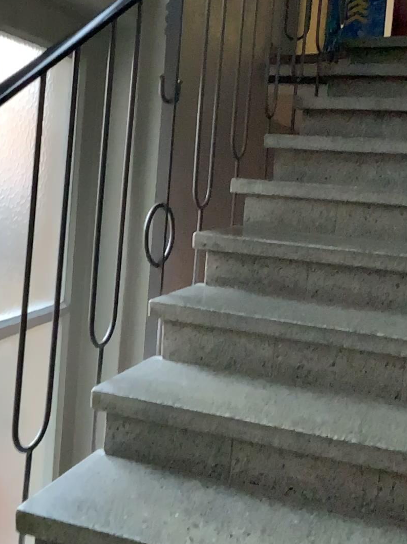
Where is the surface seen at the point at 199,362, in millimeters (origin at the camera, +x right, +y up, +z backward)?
(-11, -233, -2145)

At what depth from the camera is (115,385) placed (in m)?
1.96

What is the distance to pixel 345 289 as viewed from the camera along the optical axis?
7.55 feet

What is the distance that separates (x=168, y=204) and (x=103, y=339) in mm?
546

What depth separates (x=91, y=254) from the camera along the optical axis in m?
1.96

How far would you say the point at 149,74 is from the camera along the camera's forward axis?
8.96 ft

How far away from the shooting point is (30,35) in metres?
2.28

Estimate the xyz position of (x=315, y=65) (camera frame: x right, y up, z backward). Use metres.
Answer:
(0.46, 0.84, -3.34)

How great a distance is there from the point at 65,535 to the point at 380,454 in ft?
2.14

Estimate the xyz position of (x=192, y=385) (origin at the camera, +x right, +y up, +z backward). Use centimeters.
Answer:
(-3, -27, -200)

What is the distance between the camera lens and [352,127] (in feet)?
9.98

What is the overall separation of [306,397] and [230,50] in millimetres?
1313

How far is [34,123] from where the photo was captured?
5.45ft

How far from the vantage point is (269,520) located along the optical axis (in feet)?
5.53

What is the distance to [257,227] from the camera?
2585mm
